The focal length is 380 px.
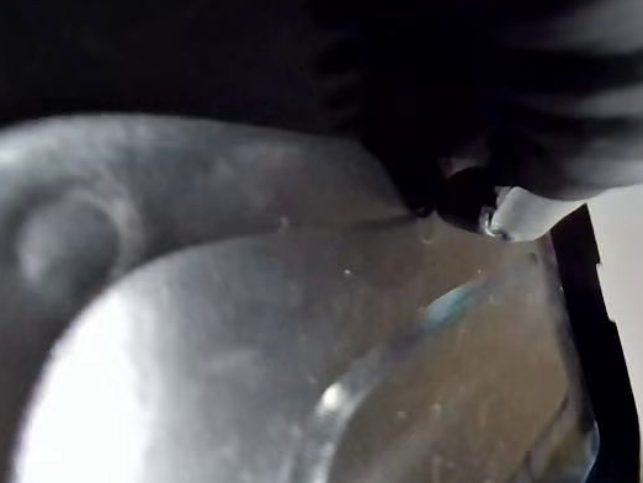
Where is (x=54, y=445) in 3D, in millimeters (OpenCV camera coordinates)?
(-44, 33, 65)

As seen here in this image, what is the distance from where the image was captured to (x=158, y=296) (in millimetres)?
76

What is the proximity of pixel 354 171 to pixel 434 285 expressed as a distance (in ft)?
0.13

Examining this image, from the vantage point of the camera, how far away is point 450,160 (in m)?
0.12

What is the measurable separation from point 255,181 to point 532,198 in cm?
6.0

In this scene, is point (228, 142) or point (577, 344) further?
point (577, 344)

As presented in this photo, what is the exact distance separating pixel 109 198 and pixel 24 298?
0.02 metres

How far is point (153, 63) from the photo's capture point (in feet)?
0.21

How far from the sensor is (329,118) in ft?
0.33

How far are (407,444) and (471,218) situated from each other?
6.3 centimetres

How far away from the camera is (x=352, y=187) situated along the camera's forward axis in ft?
0.34

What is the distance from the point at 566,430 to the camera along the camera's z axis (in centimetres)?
16.1

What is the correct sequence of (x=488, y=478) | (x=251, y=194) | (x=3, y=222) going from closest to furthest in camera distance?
(x=3, y=222) → (x=251, y=194) → (x=488, y=478)

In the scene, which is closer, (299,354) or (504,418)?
(299,354)

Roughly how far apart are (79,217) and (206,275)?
0.98 inches

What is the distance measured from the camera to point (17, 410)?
5.6cm

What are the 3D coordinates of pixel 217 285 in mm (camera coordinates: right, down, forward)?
(-21, 9, 82)

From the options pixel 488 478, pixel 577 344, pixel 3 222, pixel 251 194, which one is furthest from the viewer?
pixel 577 344

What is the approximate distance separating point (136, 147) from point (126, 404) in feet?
0.15

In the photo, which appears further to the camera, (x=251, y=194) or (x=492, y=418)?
(x=492, y=418)

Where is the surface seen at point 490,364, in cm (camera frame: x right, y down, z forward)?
(5.7, 4.1, 12.6)

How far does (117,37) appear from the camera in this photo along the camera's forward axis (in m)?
0.06

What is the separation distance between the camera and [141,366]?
68 mm
